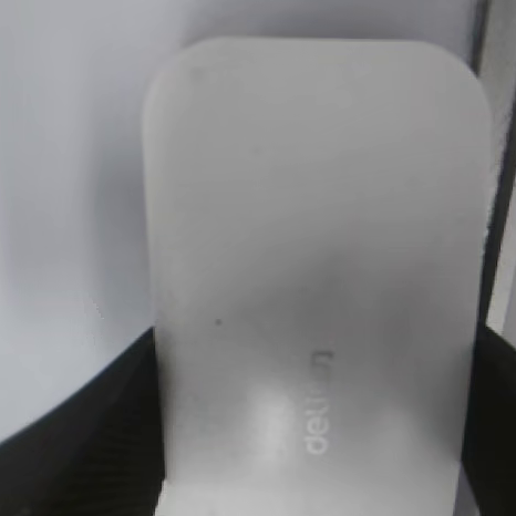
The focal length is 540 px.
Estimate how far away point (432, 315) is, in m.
0.102
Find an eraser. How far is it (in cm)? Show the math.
Position in the image: (312, 222)
Endpoints: (153, 284), (478, 284)
Size in pixels = 478 − 153 = 325 px
Actual size ≈ 6.0 cm
Distance from the camera = focal length × actual size / size in pixels = 540 × 6.0 / 325 = 10.0 cm
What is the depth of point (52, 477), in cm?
6.7
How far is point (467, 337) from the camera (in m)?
0.105
